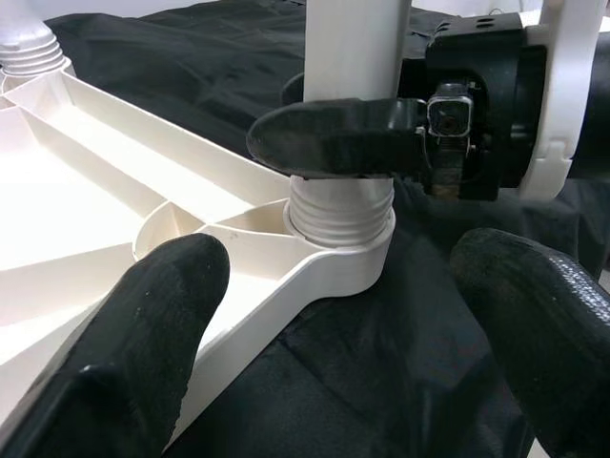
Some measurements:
Query: How far into the scene is the spot at (x=435, y=156), counting from the camera? Answer in cm.
Result: about 11.0 cm
Query: Quick one: depth of the spot at (x=167, y=360)? Answer in cm.
Result: about 6.6 cm
Query: What's the as-the-crow-flies distance from the spot at (x=435, y=156) to the spot at (x=167, y=360)? Answer in cm.
Result: about 8.5 cm
